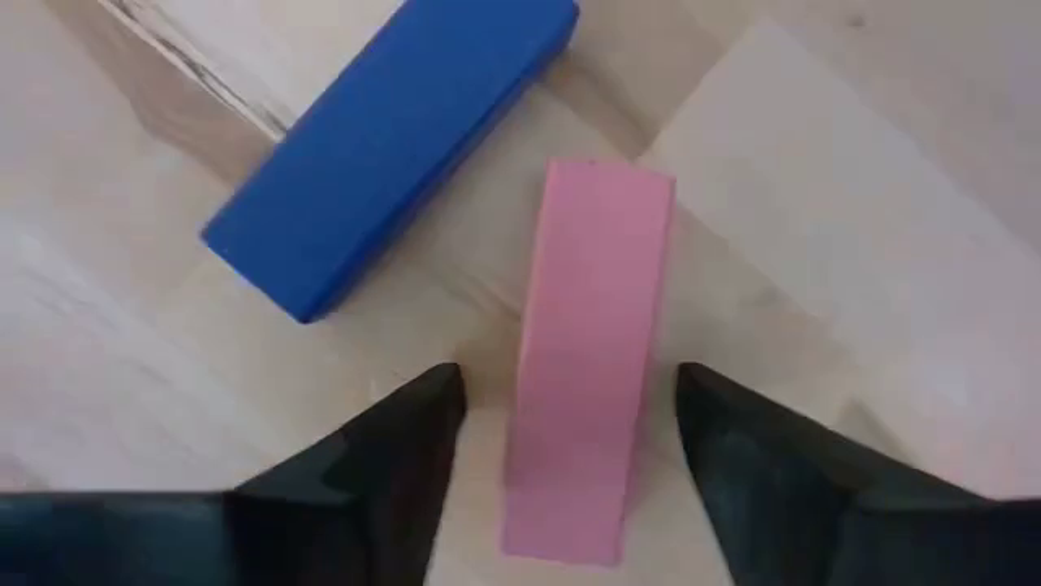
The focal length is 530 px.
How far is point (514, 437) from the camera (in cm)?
8.9
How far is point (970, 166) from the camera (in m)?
0.109
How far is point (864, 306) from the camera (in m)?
0.108
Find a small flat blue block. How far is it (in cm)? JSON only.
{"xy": [391, 147], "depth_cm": 8.9}
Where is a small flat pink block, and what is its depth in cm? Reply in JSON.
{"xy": [588, 352], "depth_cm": 8.8}
